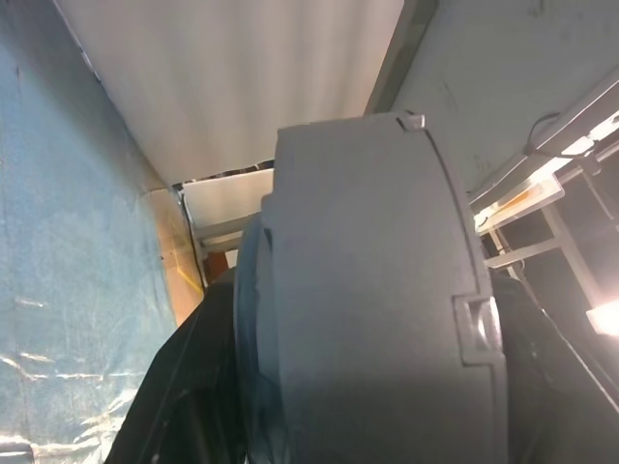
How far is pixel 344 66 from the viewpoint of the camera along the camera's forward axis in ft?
2.20

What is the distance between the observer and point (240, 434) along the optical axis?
2.62 inches

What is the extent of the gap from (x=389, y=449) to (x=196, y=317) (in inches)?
1.63

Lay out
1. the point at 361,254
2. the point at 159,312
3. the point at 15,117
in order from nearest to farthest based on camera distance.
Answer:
the point at 361,254
the point at 15,117
the point at 159,312

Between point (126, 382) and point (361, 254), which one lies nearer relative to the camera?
point (361, 254)

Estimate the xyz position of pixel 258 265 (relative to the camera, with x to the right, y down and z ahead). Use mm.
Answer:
(-9, 5, 67)

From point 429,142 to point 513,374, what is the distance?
0.138 feet

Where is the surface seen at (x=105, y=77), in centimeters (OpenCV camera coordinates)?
(-29.9, -23.3, 55.4)

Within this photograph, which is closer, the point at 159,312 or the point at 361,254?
the point at 361,254

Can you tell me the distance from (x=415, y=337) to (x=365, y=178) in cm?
2.8

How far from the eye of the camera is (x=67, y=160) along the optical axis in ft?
1.10

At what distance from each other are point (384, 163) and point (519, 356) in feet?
0.13

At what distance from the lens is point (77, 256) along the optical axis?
0.30 m

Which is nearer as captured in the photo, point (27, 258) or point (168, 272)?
point (27, 258)

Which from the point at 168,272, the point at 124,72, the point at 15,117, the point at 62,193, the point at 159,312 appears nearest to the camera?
the point at 15,117

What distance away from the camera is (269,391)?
0.06m

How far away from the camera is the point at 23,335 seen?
205 mm

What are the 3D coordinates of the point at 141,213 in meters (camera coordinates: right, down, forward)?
(-0.250, -0.034, 0.566)

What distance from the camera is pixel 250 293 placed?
6.7 centimetres

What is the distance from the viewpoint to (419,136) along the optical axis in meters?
0.07

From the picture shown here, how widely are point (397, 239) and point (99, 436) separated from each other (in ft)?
0.90

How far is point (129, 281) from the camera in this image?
413 mm

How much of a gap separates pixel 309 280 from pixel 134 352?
1.187 ft
